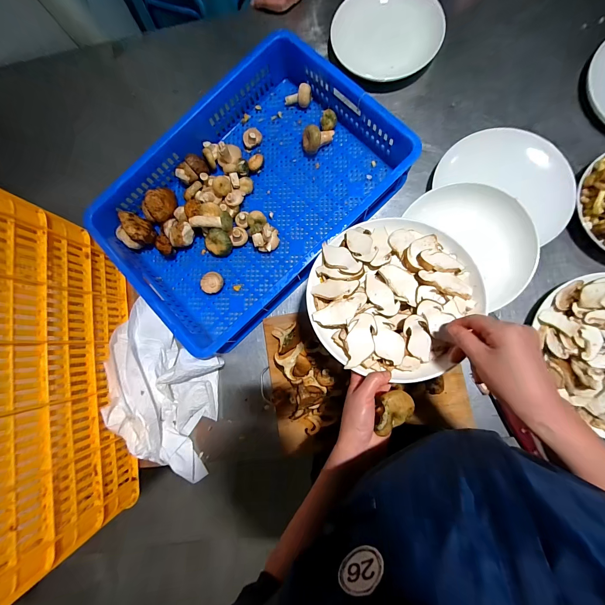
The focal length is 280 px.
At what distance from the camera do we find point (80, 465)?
1.593ft

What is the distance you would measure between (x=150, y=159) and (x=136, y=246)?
0.185 metres

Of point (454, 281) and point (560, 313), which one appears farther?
point (560, 313)

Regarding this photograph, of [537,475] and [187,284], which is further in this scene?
[187,284]

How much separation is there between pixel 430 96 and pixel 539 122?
25.0 centimetres

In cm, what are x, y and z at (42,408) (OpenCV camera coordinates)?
(-40.4, 16.4, 43.3)

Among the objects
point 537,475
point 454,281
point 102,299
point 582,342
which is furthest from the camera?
point 102,299

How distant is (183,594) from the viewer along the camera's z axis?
140.7cm

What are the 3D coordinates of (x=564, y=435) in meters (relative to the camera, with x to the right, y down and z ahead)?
(0.240, 0.122, 0.256)

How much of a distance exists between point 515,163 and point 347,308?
19.14 inches

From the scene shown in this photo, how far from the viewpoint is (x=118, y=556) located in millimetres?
1310

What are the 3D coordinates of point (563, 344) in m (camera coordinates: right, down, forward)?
(0.477, 0.077, 0.509)

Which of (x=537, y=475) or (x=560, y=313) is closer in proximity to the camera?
(x=537, y=475)

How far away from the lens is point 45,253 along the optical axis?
47.4 cm

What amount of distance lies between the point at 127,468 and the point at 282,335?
42.9 centimetres

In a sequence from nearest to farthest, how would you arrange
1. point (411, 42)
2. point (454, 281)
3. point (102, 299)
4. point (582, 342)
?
point (454, 281) < point (582, 342) < point (102, 299) < point (411, 42)

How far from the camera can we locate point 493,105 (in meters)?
0.636

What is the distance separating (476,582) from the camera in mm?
164

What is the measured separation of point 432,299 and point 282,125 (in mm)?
543

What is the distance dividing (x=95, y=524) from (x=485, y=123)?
1.122m

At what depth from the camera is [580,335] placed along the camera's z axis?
499 millimetres

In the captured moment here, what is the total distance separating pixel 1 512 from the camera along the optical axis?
36.6 cm

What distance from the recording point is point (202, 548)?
1.496 metres
